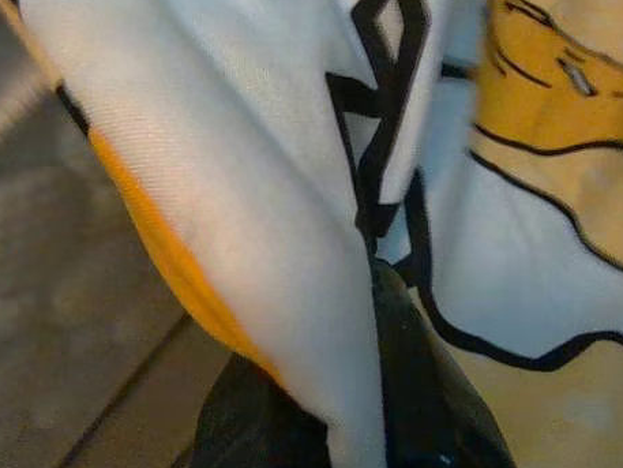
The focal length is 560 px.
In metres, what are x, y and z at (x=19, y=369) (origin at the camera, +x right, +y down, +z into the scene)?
(-0.144, 0.067, 0.265)

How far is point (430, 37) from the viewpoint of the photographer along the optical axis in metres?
0.10

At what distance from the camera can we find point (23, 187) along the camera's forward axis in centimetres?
20.8

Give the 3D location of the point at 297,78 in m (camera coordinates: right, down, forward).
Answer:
(-0.002, -0.022, 0.077)

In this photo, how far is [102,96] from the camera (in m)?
0.06

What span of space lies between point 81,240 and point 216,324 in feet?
0.68

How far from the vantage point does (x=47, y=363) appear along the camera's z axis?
280 mm

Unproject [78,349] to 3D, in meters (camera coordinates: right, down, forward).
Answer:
(-0.127, 0.063, 0.295)

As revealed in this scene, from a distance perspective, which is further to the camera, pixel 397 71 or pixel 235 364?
pixel 397 71

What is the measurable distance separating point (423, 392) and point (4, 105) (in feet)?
0.61

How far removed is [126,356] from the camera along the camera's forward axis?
344 mm

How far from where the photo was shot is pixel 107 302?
28.9 cm

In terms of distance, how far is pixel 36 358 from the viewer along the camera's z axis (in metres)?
0.27

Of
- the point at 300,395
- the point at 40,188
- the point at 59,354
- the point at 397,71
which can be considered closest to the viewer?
the point at 300,395

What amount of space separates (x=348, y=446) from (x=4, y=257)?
20.5cm

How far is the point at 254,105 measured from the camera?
0.229 feet

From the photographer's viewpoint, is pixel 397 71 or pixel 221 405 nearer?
pixel 221 405

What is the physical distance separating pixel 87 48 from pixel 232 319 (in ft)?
0.12

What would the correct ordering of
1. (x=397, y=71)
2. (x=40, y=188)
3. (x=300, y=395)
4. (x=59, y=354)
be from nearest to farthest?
(x=300, y=395), (x=397, y=71), (x=40, y=188), (x=59, y=354)

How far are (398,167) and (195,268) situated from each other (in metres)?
0.05

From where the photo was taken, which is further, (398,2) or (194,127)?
(398,2)

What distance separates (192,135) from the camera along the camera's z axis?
0.06 meters

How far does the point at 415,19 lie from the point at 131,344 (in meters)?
0.29
